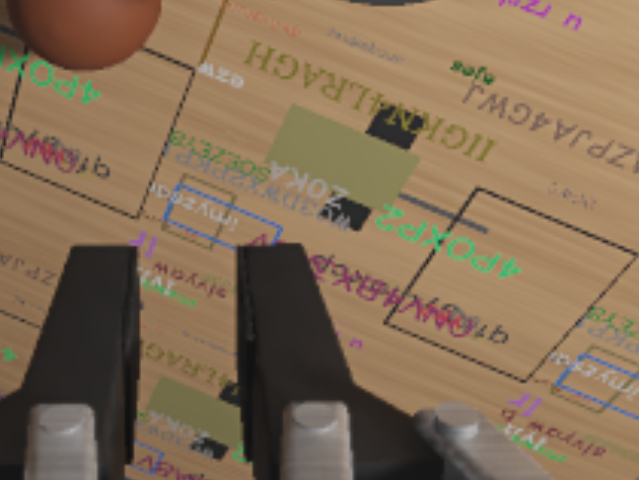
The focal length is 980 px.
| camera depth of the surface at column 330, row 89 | 384 millimetres |
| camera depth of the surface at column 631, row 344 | 449 millimetres |
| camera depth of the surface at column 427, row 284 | 445 millimetres |
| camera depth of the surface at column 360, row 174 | 410 millimetres |
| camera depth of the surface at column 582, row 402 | 478 millimetres |
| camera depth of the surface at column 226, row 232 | 444 millimetres |
